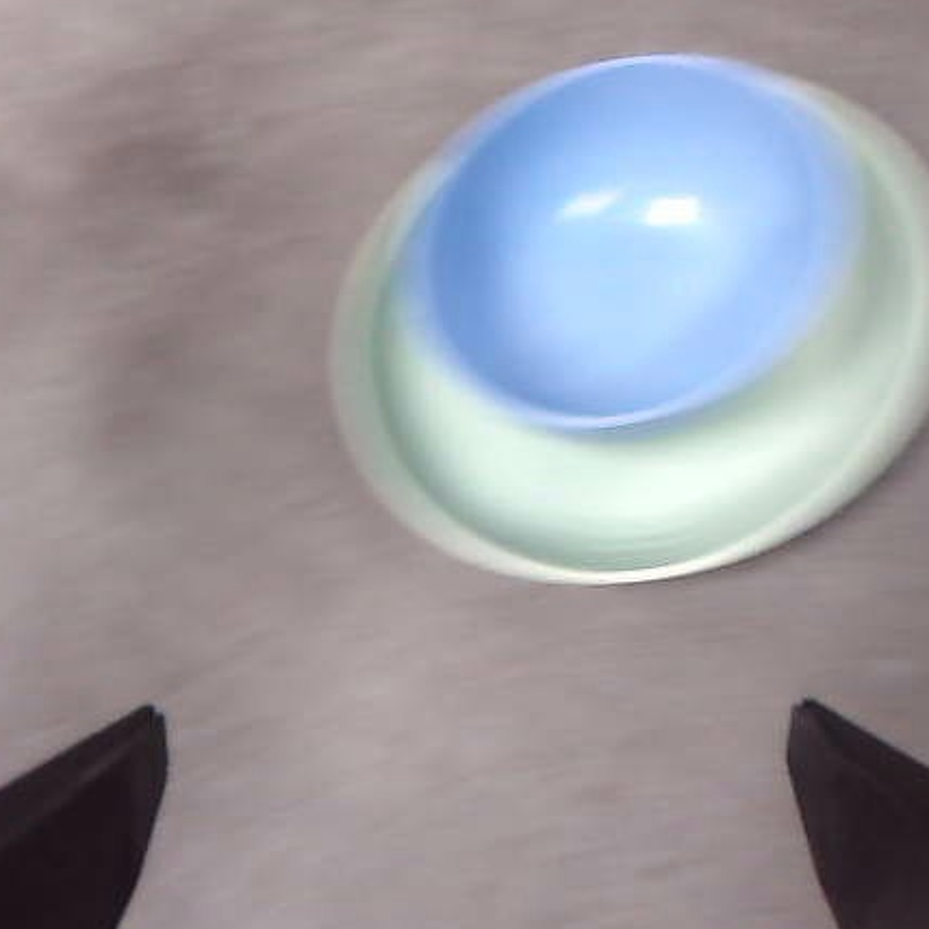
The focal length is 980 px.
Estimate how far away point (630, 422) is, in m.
0.318
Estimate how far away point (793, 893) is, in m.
0.281
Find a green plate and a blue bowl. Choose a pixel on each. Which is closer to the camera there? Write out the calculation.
Green plate: at (634, 515), depth ≈ 32.9 cm
Blue bowl: at (634, 231), depth ≈ 37.2 cm
Comparison: 32.9 < 37.2
Closer to the camera: green plate
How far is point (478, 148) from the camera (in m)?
0.340
